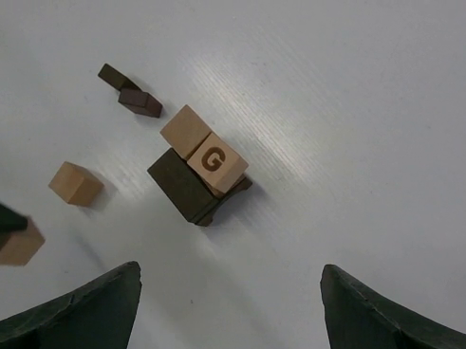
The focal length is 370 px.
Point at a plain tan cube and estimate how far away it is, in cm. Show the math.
Position in the image: (74, 182)
Edges: (58, 172), (94, 198)
Apparent size = √((94 − 58)² + (198 − 172)²) = 44 px
Physical size ≈ 4.0 cm
Depth = focal length × physical size / apparent size = 370 × 4.0 / 44 = 33.6 cm
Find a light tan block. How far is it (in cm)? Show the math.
Position in the image: (185, 132)
Edges: (172, 147), (200, 118)
Apparent size = √((200 − 172)² + (147 − 118)²) = 40 px
Physical size ≈ 3.0 cm
Depth = focal length × physical size / apparent size = 370 × 3.0 / 40 = 27.8 cm
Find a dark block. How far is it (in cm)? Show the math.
Position in the image: (139, 101)
Edges: (119, 97), (161, 108)
Apparent size = √((161 − 119)² + (108 − 97)²) = 43 px
Physical size ≈ 3.9 cm
Depth = focal length × physical size / apparent size = 370 × 3.9 / 43 = 33.6 cm
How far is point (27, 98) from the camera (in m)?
0.40
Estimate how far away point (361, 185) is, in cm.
31.7
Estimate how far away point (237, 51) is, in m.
0.35
